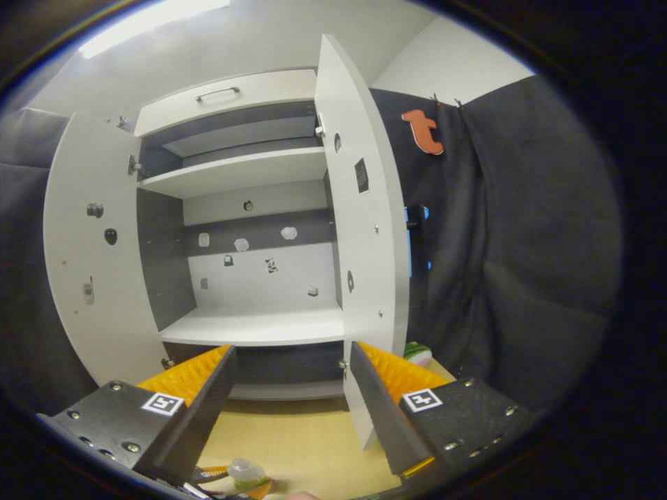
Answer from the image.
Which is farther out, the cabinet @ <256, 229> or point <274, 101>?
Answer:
the cabinet @ <256, 229>
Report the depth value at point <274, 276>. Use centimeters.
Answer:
74.1cm
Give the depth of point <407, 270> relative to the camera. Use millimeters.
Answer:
197mm
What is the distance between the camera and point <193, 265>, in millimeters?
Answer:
680mm
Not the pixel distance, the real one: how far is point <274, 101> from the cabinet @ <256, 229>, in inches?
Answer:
18.5in
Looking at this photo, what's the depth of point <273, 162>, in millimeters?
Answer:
472mm
